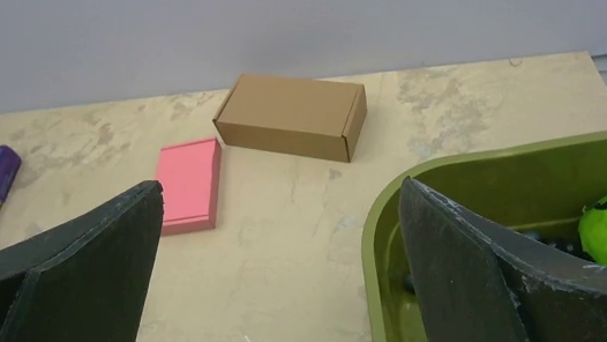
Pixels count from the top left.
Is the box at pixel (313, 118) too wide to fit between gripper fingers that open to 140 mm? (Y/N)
N
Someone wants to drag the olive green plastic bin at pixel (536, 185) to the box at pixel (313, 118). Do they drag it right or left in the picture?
left
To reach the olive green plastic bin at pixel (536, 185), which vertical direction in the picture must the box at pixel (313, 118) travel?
down
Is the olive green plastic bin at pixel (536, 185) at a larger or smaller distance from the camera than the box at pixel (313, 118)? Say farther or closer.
closer
